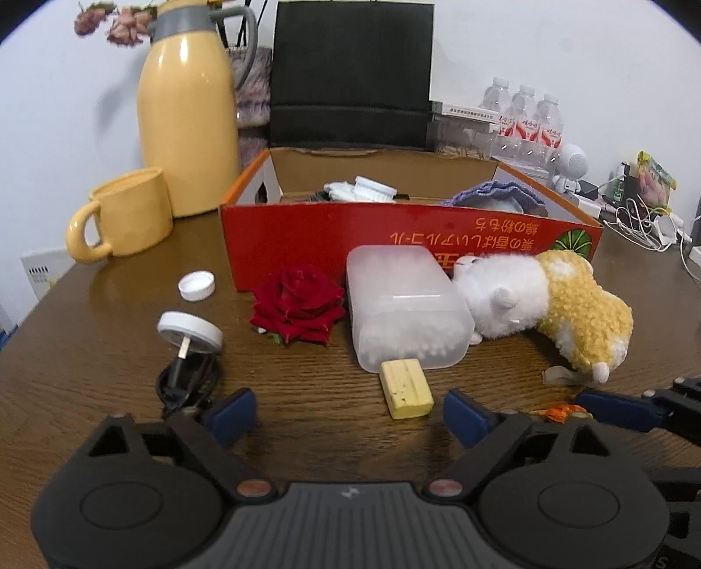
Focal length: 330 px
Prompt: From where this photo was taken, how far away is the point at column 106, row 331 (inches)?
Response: About 7.9 in.

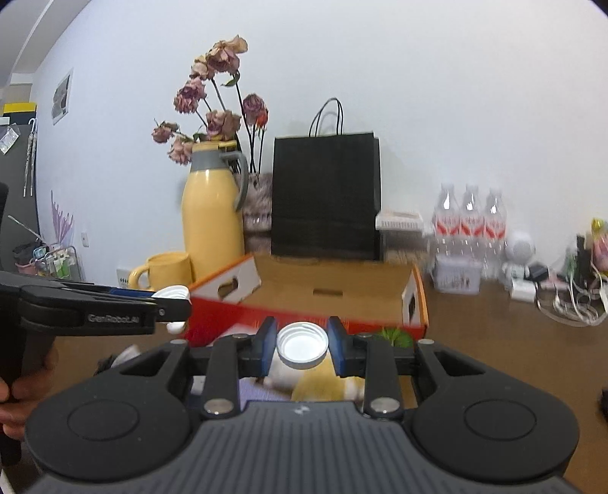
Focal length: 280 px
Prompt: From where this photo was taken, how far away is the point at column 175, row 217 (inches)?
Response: About 37.9 in.

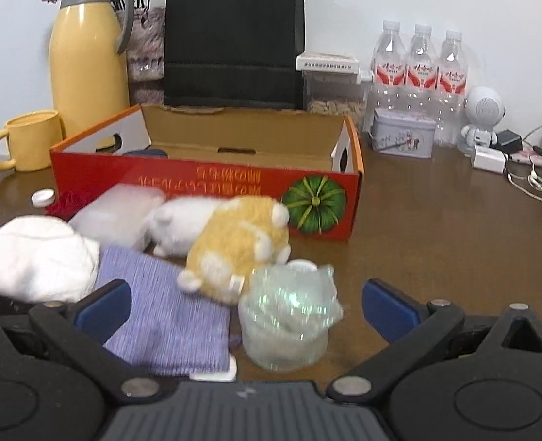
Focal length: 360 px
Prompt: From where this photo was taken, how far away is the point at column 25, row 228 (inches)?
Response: About 9.7 in.

